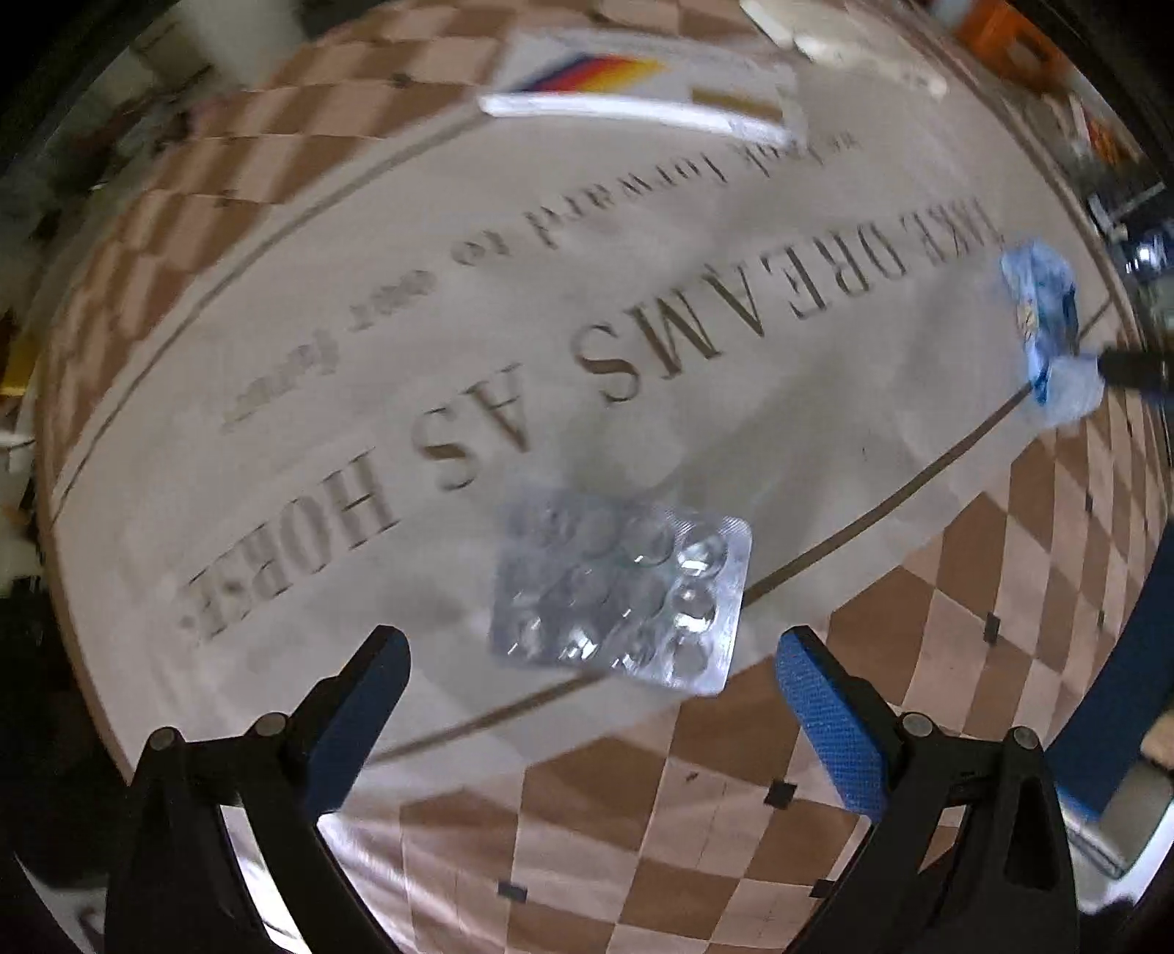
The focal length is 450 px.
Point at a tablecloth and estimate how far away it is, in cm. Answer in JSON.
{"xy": [734, 368], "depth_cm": 12.9}
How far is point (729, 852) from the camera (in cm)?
11.9
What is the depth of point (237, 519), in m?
0.133
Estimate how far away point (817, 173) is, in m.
0.131
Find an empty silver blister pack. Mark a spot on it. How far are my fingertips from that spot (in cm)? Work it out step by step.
Where the fingertips would meet: pixel (588, 612), depth ≈ 13.1 cm
Empty silver blister pack: pixel (624, 595), depth ≈ 12.6 cm
Ahead = object depth − fingertip depth = 12.6 − 13.1 = -0.5 cm
Right of the fingertips ≈ 1.1 cm
Down from the fingertips ≈ -0.6 cm
Straight-line distance = √(ahead² + right² + down²) = √((-0.5)² + 1.1² + (-0.6)²) = 1.3 cm
